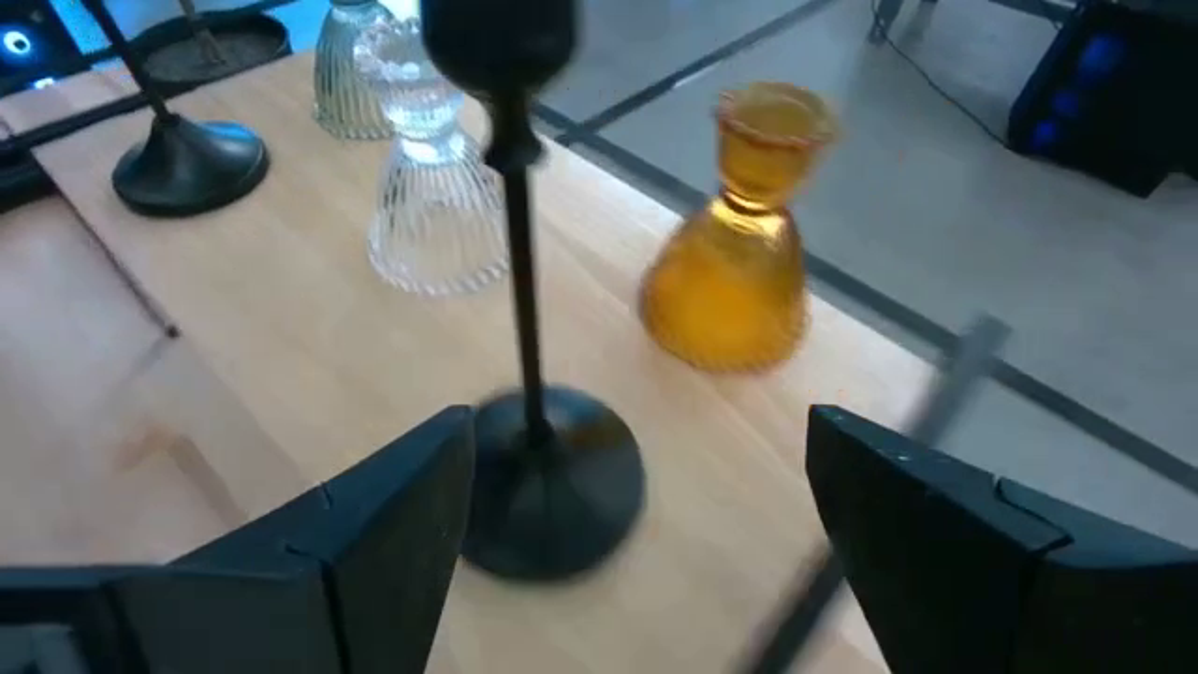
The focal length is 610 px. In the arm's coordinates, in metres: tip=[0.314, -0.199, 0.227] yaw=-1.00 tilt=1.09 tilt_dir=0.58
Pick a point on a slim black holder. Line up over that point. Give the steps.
Slim black holder: pixel (558, 470)
Where the gripper would land: (636, 610)
Offset right in the picture ~ -0.024 m
Offset up in the picture ~ 0.035 m
Picture right, in the arm's axes = (cos(yaw), sin(yaw)) = (cos(-1.00), sin(-1.00)) = (0.540, -0.841)
Picture up, in the arm's axes = (-sin(yaw), cos(yaw)) = (0.841, 0.540)
Move = offset right * picture right + offset up * picture up = -0.024 * (0.540, -0.841) + 0.035 * (0.841, 0.540) = (0.016, 0.039) m
Goal = tip + move = (0.314, -0.199) + (0.016, 0.039) = (0.330, -0.160) m
Length of the move = sqrt(0.016**2 + 0.039**2) = 0.042 m
Lined up to begin with (within 0.02 m)? 0.042 >= 0.02, so no
